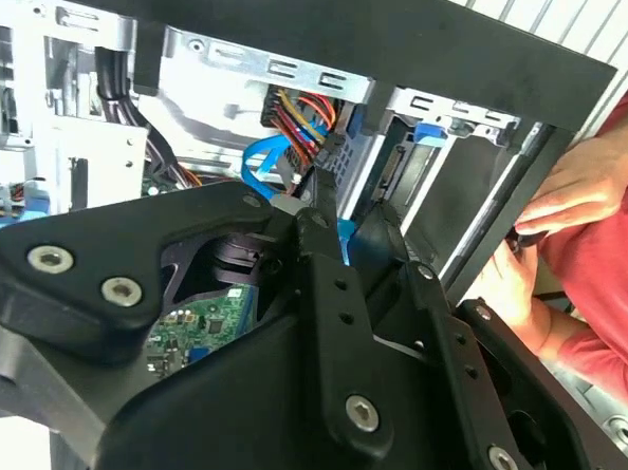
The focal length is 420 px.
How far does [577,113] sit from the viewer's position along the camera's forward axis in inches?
8.69

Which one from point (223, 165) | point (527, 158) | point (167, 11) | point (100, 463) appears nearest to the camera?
point (100, 463)

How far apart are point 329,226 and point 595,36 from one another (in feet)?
1.471

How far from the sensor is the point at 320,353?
0.231 feet

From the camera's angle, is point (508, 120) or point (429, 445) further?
point (508, 120)

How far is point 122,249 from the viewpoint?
76 mm

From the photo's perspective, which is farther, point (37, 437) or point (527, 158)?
point (37, 437)

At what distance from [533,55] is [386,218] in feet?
0.383

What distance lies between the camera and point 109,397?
62mm

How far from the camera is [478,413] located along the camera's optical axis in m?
0.073

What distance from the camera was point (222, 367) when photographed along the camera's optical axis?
6.8cm

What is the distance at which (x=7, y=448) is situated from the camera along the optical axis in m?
0.273

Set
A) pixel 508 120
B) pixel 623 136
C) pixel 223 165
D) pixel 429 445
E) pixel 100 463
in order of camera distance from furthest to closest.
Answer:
pixel 623 136 > pixel 223 165 > pixel 508 120 > pixel 429 445 > pixel 100 463

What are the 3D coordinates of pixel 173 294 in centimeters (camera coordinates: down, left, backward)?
(1.3, 3.2, -9.6)

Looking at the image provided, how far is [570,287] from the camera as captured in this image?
2.334 feet

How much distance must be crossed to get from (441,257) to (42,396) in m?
0.272

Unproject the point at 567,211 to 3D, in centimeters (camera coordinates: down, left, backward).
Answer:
(-2.6, -28.5, -46.5)

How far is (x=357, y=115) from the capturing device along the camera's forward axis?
0.249 meters

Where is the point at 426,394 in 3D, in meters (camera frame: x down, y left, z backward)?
(0.031, -0.022, -0.081)

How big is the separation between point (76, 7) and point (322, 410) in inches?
5.61

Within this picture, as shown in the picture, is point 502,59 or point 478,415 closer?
point 478,415

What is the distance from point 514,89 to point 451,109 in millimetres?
31
